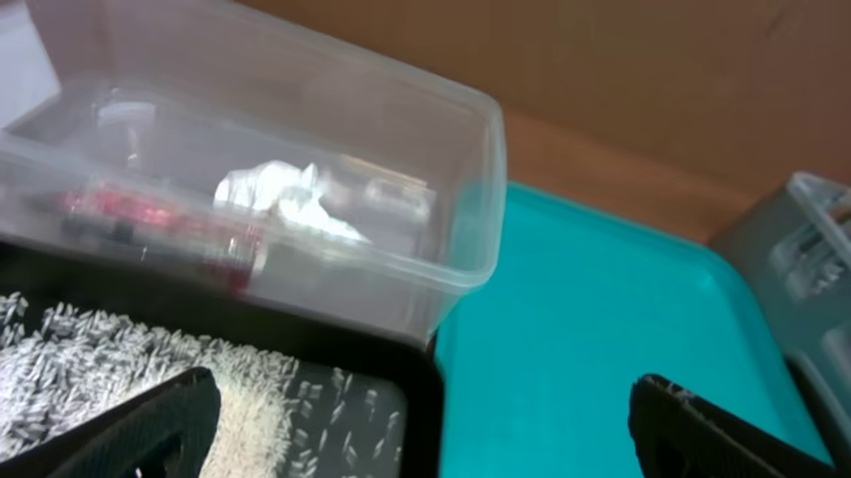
Is the crumpled tissue at (286,193) on the gripper's right or left side?
=> left
The rice scraps at (121,379): left or right of the hand?
=> left
Report fingertip-to-candy wrapper at (134,214) range.
=> 7.8 in
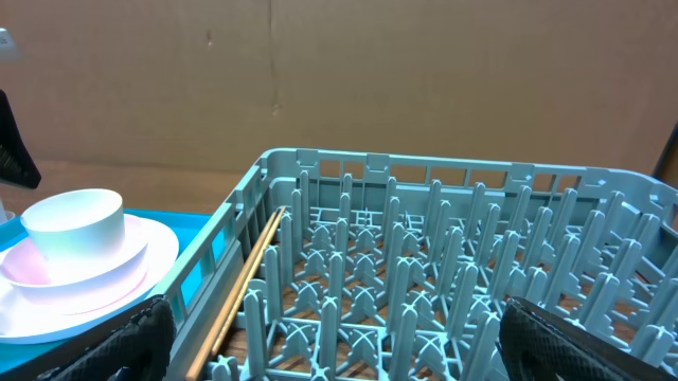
Is the plate at (143,266) on the gripper's right or left side?
=> left
The cup at (74,227): left or right of the hand?
=> left
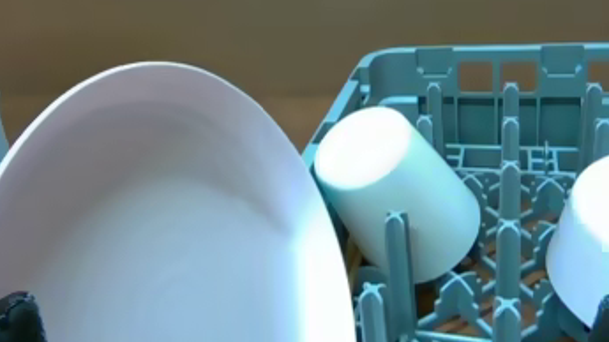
Is the plate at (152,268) on the gripper's right or left side?
=> left
The cup: left or right of the hand?
=> right
